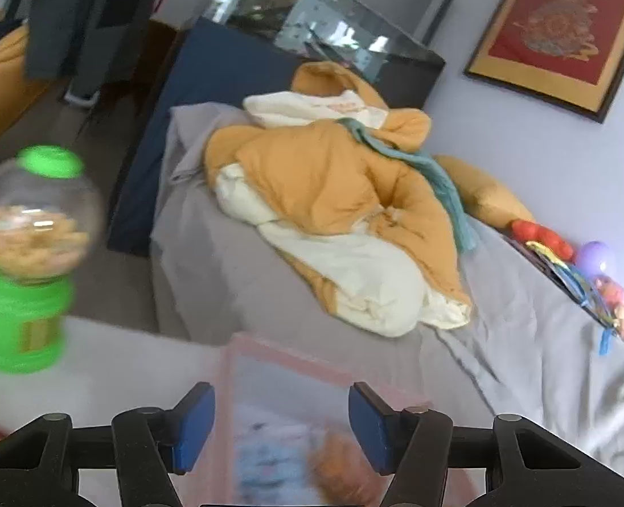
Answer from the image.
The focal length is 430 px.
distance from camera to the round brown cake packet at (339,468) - 0.259 m.
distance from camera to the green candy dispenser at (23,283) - 0.225 m.
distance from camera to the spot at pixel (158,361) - 0.329 m.
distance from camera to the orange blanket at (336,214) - 0.897 m.
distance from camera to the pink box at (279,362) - 0.316 m.
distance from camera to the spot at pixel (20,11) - 3.121 m.
